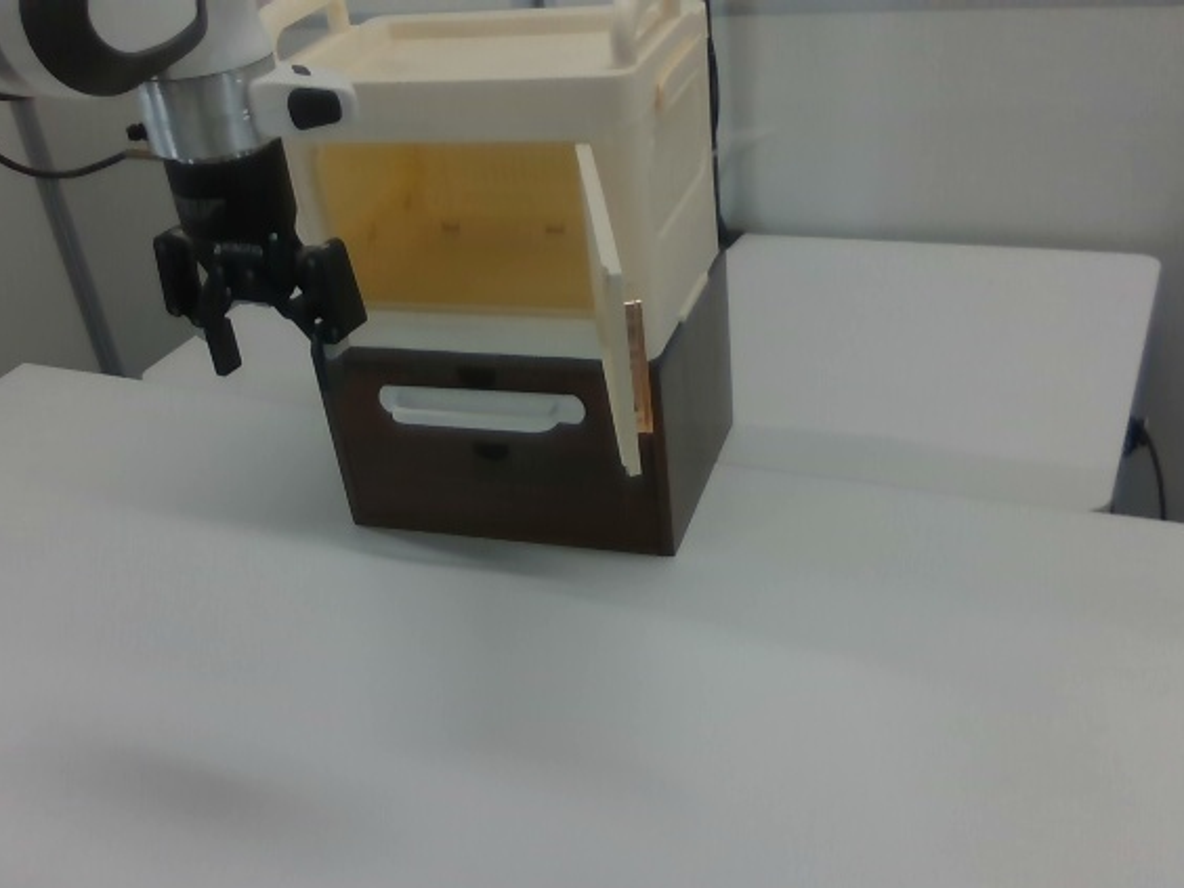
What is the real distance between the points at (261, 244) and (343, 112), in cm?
10.0
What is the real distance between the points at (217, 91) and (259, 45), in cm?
4.1
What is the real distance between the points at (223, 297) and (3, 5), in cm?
26.0
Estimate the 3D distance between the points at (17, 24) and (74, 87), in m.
0.040
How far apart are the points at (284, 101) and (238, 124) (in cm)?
3.2
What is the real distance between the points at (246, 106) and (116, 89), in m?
0.092
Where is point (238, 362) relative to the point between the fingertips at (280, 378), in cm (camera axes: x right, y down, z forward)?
-3.5, -1.4, 2.3
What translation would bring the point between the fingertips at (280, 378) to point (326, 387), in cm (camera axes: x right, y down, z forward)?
3.8, 0.9, -3.2
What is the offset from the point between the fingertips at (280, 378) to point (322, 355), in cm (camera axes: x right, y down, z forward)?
3.6, -1.1, -4.3
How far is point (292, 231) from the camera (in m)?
0.824
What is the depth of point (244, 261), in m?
0.836
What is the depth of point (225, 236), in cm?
80.0
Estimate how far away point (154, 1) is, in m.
0.676
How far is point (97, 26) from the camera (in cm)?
65.4
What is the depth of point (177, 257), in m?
0.867
